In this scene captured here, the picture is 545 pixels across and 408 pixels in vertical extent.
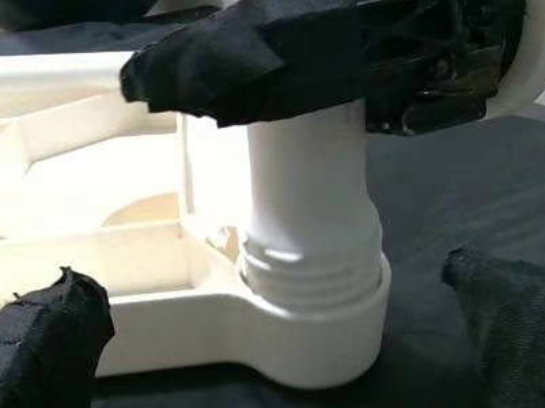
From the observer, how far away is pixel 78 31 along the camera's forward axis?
2.623 ft

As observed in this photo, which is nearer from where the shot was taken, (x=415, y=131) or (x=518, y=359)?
(x=518, y=359)

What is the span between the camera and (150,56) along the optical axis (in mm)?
130

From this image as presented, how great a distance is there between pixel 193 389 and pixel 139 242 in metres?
0.053

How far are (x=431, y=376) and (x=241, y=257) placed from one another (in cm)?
7.6

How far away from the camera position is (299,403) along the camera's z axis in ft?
0.595

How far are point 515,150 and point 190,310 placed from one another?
25.7 centimetres

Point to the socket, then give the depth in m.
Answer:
(315, 308), 0.176 m

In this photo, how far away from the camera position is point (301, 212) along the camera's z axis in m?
0.167

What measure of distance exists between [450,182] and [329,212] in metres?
0.174

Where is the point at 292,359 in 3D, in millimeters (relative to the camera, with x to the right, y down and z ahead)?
(7, 52, 183)

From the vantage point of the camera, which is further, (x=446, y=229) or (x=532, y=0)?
(x=446, y=229)

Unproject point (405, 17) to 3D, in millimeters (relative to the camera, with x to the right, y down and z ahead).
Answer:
(30, -42, 128)

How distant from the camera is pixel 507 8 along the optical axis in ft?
0.468

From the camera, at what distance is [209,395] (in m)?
0.183

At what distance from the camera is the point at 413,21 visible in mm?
129

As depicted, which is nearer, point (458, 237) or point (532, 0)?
point (532, 0)

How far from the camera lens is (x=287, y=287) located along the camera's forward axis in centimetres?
17.4
